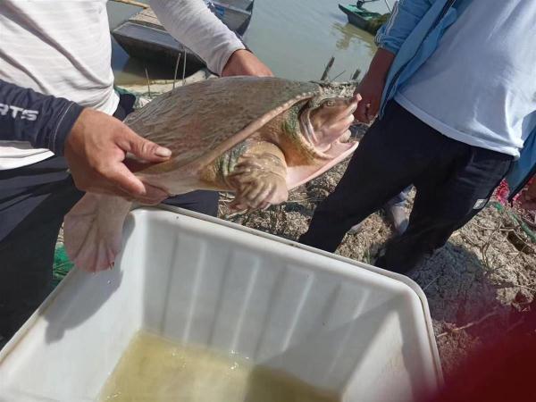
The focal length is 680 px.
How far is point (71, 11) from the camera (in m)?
1.350
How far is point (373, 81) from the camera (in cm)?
205.6
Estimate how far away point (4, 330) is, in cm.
171.3
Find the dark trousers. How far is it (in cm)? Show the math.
Position in the image: (401, 168)
Edges: (299, 239), (508, 155)
Size in pixels = sqrt((508 - 299)^2 + (239 - 155)^2) = 225 px
True size: about 65.5 cm
Depth = focal length * true size / size in pixels = 680 * 65.5 / 225 = 198.0 cm
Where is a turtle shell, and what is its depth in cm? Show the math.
Position in the image: (214, 116)
Edges: (139, 134), (318, 84)
Size in pixels = sqrt((318 - 139)^2 + (134 - 84)^2) = 186 px
True size: about 35.6 cm
Depth = focal length * true size / size in pixels = 680 * 35.6 / 186 = 130.2 cm
